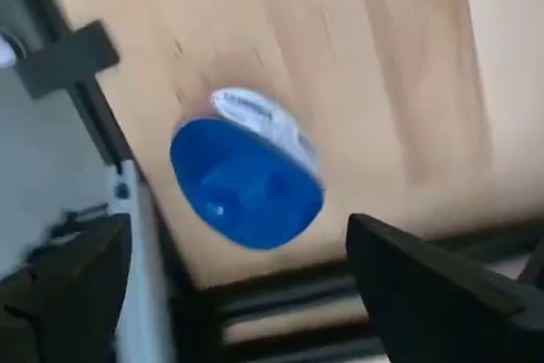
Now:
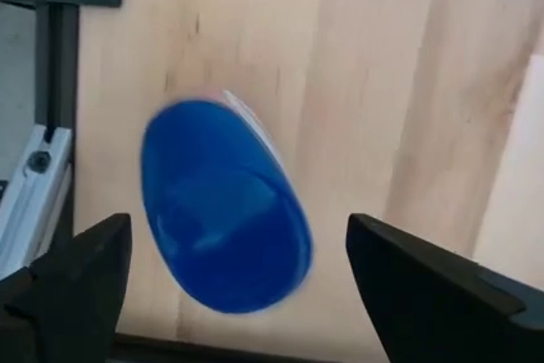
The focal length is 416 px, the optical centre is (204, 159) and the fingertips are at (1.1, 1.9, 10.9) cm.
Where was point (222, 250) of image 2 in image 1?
[251, 206]
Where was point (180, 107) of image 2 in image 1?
[188, 128]
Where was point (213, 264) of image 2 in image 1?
[248, 216]
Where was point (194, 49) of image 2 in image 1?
[185, 64]
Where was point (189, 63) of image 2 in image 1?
[186, 76]
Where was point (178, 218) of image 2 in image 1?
[211, 196]
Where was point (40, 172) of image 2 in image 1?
[126, 198]
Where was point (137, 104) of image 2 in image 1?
[166, 120]
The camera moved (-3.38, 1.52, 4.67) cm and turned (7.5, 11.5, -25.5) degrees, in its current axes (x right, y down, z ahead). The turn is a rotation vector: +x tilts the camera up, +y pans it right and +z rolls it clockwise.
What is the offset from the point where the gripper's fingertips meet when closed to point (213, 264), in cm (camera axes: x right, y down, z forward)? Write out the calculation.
Match in image 1: (248, 216)
Lens distortion: small
Without the rotation = (248, 216) rotated by (-7.5, -11.5, 25.5) degrees = (125, 267)
Shift in x = 125 - 213 = -88 px
Pixels from centre = 125 - 204 = -79 px
Depth = (focal length * move right - pixels from centre * move ahead) / shift = (416 * (-3.38) - (-79) * 4.67) / (-88) = (-1406.08 - (-368.93)) / (-88) = -1037.15 / (-88) = 11.8 cm
Right of the camera = (x - centre x) * depth / focal length = (213 - 204) * 11.8 / 416 = 0.3 cm
Down from the camera = (y - centre y) * depth / focal length = (264 - 159) * 11.8 / 416 = 3.0 cm
Offset = (right, down, depth) - fingertips = (0.3, 3.0, 11.8) - (1.1, 1.9, 10.9) = (-0.8, 1.1, 0.9) cm
Between the fingers? maybe
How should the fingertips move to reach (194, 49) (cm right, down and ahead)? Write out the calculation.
Match in image 1: (185, 64)
Lens distortion: small
Without the rotation = (185, 64) rotated by (-7.5, -11.5, 25.5) degrees = (135, 100)
Shift in x = 135 - 194 = -59 px
Pixels from centre = 135 - 204 = -69 px
Depth = (focal length * move right - pixels from centre * move ahead) / shift = (416 * (-3.38) - (-69) * 4.67) / (-59) = (-1406.08 - (-322.23)) / (-59) = -1083.85 / (-59) = 18.4 cm
Right of the camera = (x - centre x) * depth / focal length = (194 - 204) * 18.4 / 416 = -0.4 cm
Down from the camera = (y - centre y) * depth / focal length = (49 - 159) * 18.4 / 416 = -4.9 cm
Offset = (right, down, depth) - fingertips = (-0.4, -4.9, 18.4) - (1.1, 1.9, 10.9) = (-1.5, -6.8, 7.5) cm
Between the fingers? no
